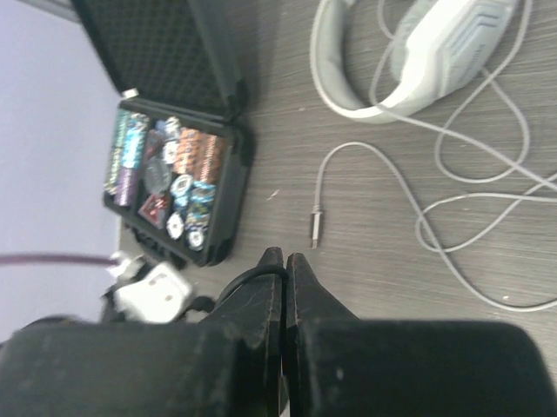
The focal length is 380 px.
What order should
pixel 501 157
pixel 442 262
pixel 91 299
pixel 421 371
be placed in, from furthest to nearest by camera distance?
pixel 91 299
pixel 442 262
pixel 501 157
pixel 421 371

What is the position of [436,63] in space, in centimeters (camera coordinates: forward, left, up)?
(31.9, -13.6, 12.5)

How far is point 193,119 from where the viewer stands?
570 mm

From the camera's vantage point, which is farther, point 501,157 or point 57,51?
point 57,51

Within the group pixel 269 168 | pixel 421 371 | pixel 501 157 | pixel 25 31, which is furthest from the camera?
pixel 25 31

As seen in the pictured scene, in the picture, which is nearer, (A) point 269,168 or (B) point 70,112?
(A) point 269,168

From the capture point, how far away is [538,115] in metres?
0.33

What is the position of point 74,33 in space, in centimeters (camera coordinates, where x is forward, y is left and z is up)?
(79.6, 42.3, 36.4)

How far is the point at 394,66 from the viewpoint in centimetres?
35.2

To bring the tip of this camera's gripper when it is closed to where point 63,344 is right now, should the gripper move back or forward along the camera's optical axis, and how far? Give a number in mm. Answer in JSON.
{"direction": "back", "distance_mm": 116}

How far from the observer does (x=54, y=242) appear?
798 millimetres

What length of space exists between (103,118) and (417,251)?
0.75 metres

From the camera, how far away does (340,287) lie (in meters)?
0.46

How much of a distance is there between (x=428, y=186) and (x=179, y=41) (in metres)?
0.38

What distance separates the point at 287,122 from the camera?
523mm

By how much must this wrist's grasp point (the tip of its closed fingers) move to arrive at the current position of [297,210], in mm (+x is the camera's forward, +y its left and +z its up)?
(358, -23, 17)

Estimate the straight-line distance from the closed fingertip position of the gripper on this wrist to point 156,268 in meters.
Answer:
0.22

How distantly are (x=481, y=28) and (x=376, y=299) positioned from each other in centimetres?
28.9

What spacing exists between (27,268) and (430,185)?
2.528 feet

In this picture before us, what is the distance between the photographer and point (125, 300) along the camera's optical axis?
1.071 feet

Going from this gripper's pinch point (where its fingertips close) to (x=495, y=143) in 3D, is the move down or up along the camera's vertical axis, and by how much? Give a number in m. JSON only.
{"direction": "up", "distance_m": 0.082}

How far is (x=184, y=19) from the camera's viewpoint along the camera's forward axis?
473mm

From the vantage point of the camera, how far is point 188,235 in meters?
0.58

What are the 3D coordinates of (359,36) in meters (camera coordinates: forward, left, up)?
(0.452, -0.098, 0.208)

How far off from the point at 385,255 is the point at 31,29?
2.566ft

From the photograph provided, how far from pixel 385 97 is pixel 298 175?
0.15 metres
